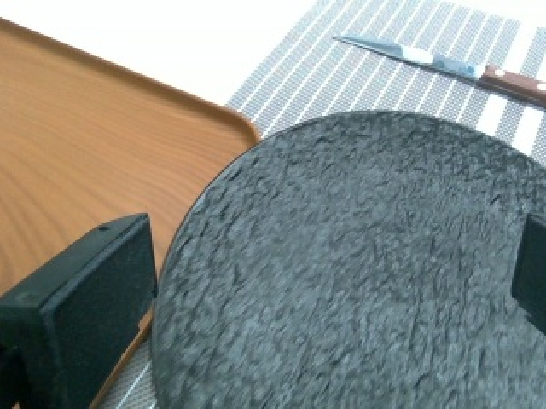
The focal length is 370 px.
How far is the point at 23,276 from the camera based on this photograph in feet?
0.648

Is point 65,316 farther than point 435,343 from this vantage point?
No

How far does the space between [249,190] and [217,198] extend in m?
0.017

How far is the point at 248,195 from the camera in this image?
0.629 feet

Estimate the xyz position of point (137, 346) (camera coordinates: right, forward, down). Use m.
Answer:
(-0.063, 0.176, 0.066)

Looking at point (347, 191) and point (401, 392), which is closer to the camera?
point (401, 392)

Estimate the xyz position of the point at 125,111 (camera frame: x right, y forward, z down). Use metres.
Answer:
(-0.096, 0.250, -0.061)

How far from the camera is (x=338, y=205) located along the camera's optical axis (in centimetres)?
19.0

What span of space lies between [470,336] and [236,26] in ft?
0.861

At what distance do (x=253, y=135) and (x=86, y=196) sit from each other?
10.2 cm

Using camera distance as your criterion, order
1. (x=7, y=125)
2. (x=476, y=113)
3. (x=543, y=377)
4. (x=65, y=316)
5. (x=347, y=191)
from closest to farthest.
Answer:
(x=65, y=316)
(x=543, y=377)
(x=347, y=191)
(x=476, y=113)
(x=7, y=125)

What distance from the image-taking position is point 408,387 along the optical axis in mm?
150

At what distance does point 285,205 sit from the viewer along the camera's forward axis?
0.190m

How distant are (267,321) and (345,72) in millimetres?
177

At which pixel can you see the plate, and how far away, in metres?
(381,273), 0.173 metres

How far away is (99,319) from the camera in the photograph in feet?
0.232

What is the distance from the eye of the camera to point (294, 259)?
0.179 m

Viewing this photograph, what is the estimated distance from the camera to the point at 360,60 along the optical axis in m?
0.258
